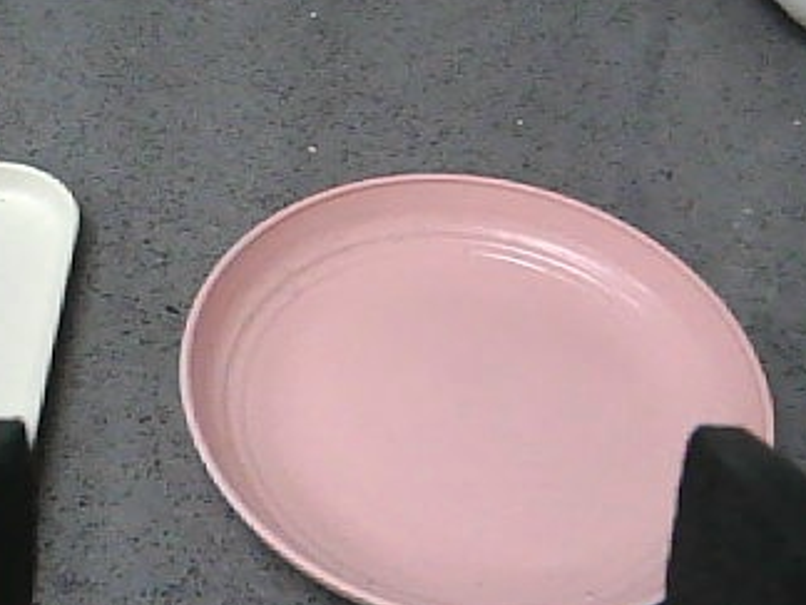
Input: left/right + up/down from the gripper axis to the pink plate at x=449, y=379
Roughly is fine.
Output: right by 3cm; down by 14cm
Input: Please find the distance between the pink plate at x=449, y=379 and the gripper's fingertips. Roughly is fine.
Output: 32cm
